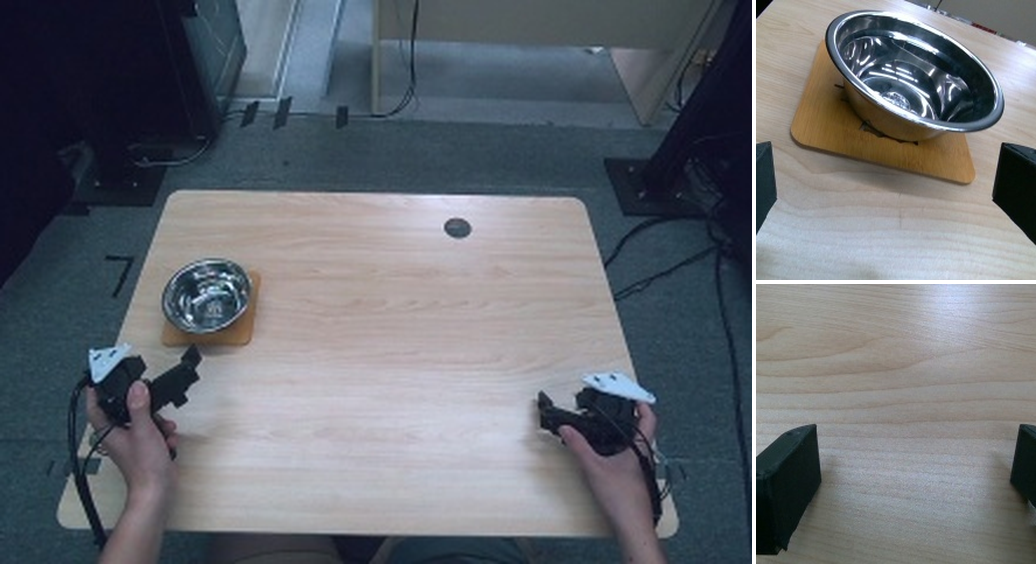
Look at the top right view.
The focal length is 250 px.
Before I do anything, I need to know how wide the bowl at 914,72 is. (in centimeters) Digits only. 11.9
